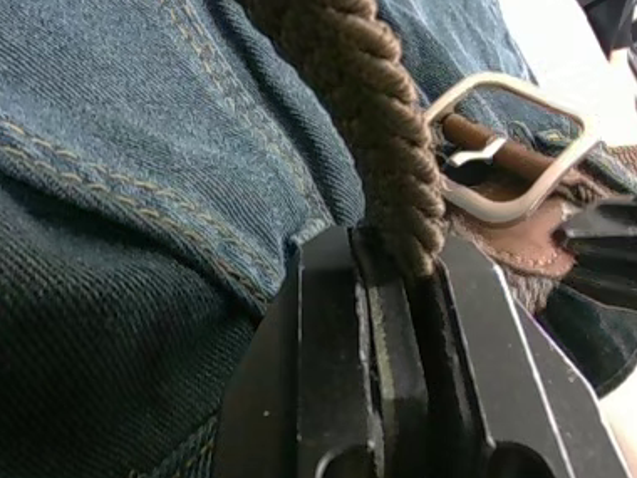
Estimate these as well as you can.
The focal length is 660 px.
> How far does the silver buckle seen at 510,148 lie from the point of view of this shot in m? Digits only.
0.187
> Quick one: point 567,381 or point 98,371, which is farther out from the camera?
point 98,371
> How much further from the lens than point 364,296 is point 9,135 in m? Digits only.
0.020
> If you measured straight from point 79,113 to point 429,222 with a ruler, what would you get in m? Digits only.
0.063
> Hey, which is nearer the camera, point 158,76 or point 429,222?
point 429,222
